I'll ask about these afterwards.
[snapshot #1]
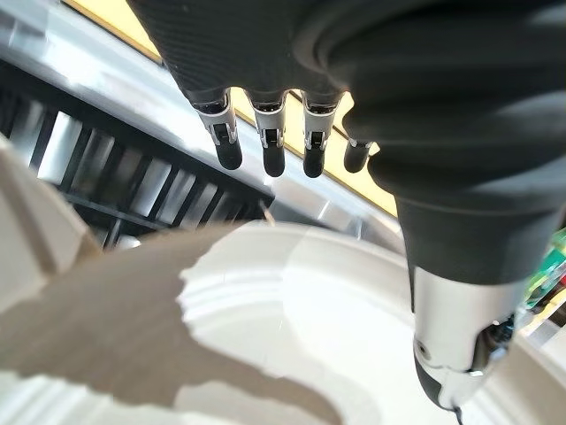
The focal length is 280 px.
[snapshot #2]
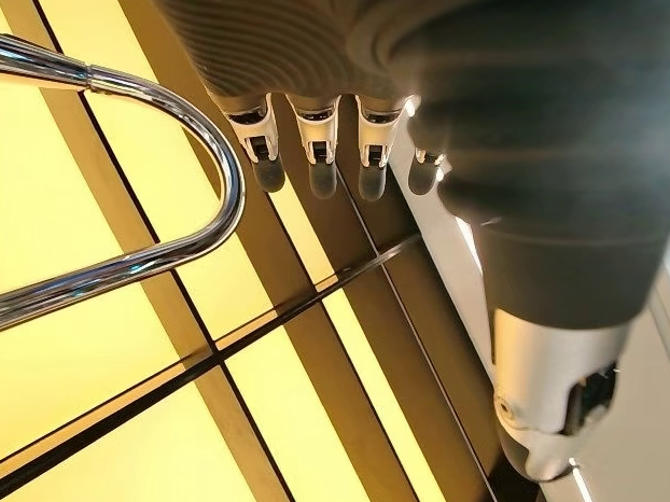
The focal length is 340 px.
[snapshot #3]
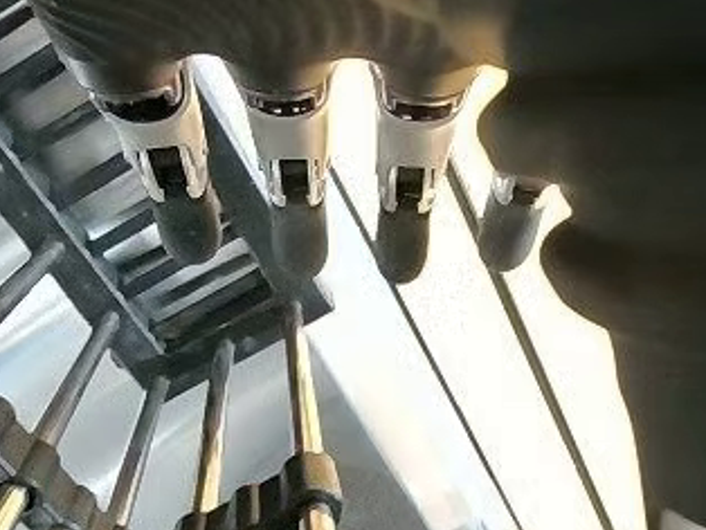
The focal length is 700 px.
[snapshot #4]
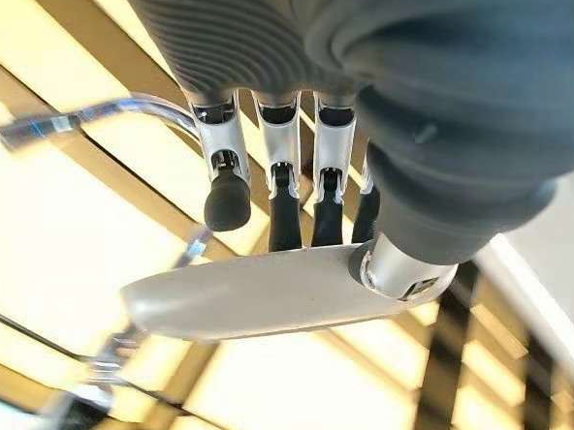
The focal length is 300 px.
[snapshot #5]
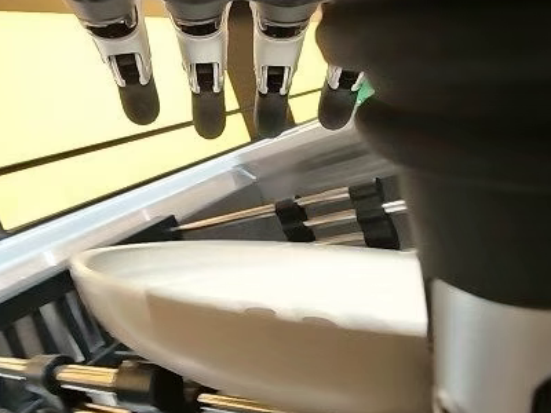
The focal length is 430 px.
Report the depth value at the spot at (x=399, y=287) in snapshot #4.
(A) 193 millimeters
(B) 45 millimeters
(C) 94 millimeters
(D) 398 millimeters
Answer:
C
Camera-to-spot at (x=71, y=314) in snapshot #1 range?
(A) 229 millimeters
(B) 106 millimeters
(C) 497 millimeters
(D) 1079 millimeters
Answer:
B
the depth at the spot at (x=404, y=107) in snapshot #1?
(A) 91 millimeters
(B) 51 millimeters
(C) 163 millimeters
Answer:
B
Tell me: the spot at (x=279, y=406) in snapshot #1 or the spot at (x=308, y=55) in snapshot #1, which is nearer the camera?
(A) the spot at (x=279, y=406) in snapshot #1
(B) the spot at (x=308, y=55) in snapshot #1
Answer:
B
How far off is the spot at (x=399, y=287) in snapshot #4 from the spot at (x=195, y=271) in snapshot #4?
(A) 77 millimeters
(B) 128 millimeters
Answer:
A
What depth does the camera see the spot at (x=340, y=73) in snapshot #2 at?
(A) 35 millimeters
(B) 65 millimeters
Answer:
B
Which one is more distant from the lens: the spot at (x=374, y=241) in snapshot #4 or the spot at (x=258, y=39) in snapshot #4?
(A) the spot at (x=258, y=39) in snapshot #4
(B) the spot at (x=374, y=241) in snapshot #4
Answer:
B
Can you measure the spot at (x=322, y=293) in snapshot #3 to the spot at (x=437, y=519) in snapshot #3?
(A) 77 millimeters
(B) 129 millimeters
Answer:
B
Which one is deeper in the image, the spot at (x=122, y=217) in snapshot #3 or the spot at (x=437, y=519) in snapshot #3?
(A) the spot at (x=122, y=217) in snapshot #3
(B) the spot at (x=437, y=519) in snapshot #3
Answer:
B
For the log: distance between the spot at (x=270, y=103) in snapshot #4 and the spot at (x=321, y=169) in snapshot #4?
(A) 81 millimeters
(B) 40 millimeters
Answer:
B
